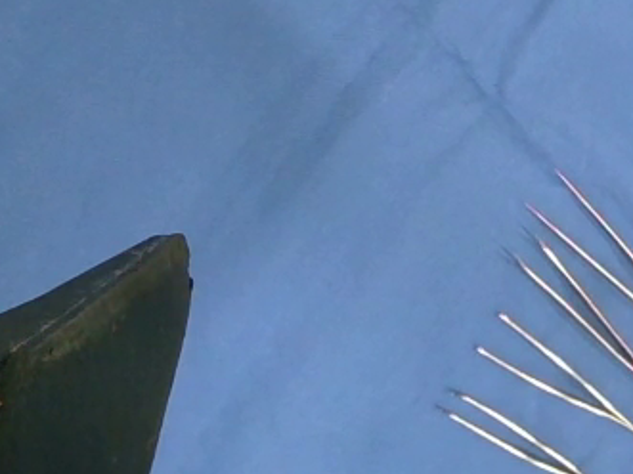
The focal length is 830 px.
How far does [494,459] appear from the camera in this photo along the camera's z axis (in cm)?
34.5

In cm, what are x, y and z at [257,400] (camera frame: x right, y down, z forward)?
(-2.0, 5.9, 31.3)

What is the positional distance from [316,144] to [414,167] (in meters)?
0.037

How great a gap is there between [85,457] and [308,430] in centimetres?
21.5

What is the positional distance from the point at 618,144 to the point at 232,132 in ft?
0.496

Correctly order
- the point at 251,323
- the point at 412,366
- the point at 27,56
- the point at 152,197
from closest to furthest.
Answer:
the point at 27,56 → the point at 152,197 → the point at 251,323 → the point at 412,366

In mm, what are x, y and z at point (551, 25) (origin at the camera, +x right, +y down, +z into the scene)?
(87, -78, 294)

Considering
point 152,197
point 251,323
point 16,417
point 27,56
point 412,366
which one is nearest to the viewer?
point 16,417

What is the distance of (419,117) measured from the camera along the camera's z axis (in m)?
0.294

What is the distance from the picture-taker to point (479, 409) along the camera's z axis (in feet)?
1.103

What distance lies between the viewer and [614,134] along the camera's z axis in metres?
0.313

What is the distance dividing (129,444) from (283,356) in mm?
183

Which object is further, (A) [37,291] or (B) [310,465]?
(B) [310,465]

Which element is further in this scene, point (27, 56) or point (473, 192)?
point (473, 192)

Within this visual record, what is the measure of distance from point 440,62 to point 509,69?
2.7cm

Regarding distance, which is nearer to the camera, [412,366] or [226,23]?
[226,23]

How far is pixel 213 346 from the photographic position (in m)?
0.303

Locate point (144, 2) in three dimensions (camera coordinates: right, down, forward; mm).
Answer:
(-53, -74, 263)

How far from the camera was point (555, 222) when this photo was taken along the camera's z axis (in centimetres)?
31.9

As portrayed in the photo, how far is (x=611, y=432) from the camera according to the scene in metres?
0.356

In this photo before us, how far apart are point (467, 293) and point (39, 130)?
163mm

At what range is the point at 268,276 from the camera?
29.9cm

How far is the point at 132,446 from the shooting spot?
0.129 meters
